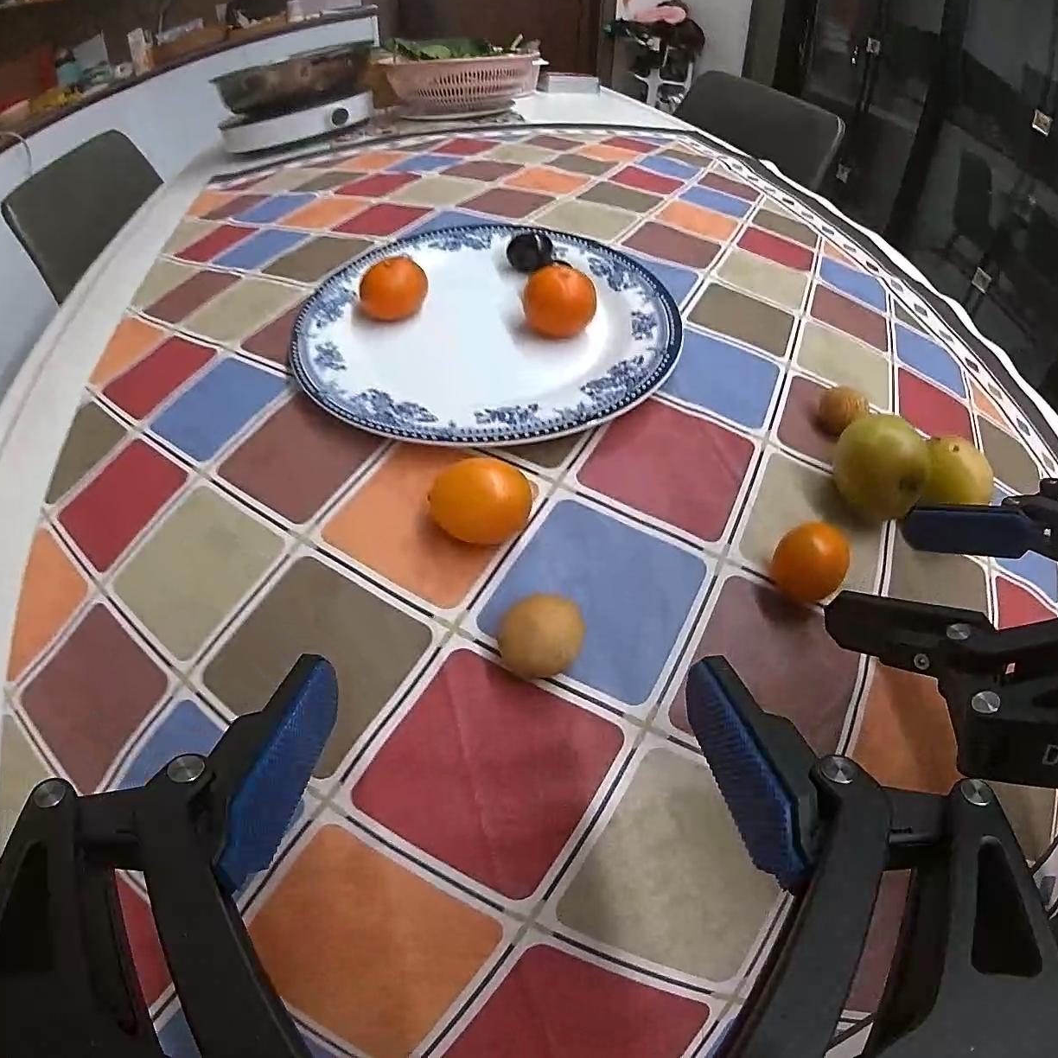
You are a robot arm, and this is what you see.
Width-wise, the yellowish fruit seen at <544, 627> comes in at 2.7 cm.
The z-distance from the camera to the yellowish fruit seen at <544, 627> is 16.5 cm.
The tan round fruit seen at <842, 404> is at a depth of 23.1 cm.
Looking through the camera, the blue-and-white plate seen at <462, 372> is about 26.2 cm away.
